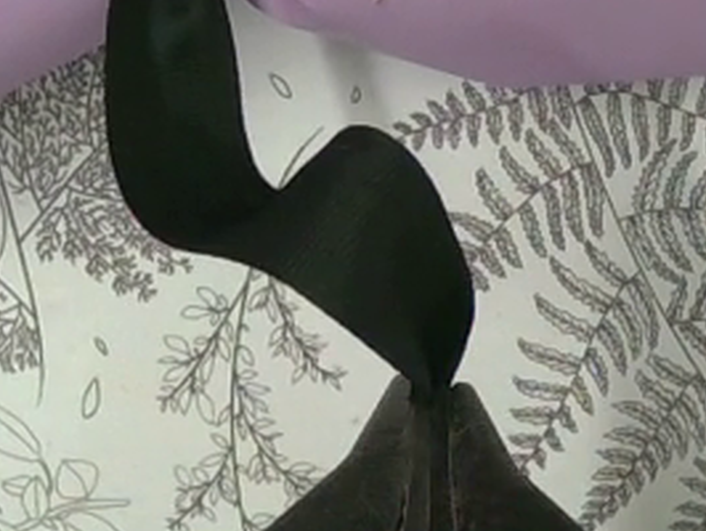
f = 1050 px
Input: Between point (603,27) and point (452,298), which is at greater depth?
[A] point (452,298)
[B] point (603,27)
Output: [B] point (603,27)
Input: Estimate the camera's range to point (601,86).
[A] 9.5 centimeters
[B] 20.4 centimeters
Output: [B] 20.4 centimeters
Input: How far is point (444,173) from me, looking through this camera?
[A] 116.9 centimeters
[B] 65.8 centimeters
[C] 20.9 centimeters
[D] 37.0 centimeters
Output: [C] 20.9 centimeters
Input: Estimate depth: point (513,500).
[A] 9.7 centimeters
[B] 18.9 centimeters
Output: [A] 9.7 centimeters
Input: Where along the depth axis is point (152,460), counting from the camera?
[A] 39.6 centimeters
[B] 22.2 centimeters
Output: [B] 22.2 centimeters
